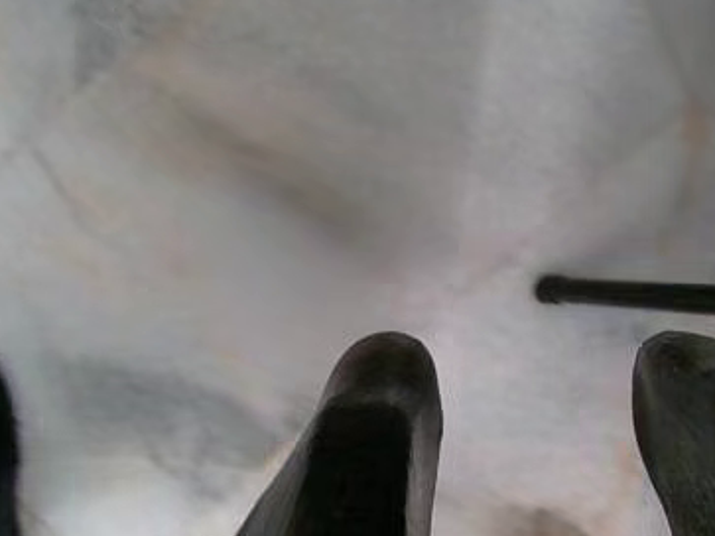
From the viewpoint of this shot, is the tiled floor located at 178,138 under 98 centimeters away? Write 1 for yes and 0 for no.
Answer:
1
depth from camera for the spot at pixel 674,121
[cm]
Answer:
65.0 centimeters
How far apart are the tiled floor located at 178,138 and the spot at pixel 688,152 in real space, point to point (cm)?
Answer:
41.8 centimeters
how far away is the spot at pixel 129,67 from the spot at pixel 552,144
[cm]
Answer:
34.5 centimeters
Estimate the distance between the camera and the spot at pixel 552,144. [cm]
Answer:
65.2 centimeters
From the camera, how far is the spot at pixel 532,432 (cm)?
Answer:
64.3 centimeters
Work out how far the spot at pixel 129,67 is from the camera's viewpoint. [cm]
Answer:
66.5 centimeters
